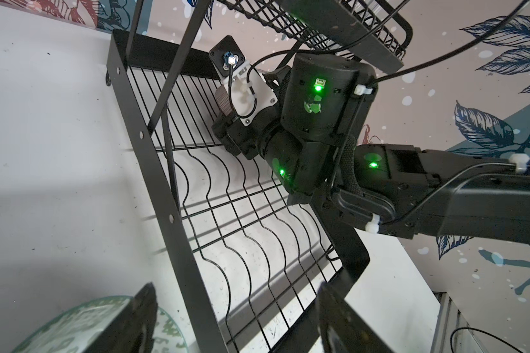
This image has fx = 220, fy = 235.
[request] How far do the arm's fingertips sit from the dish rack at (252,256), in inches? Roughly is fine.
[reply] approximately 8 inches
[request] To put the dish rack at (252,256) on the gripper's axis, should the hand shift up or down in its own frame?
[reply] down
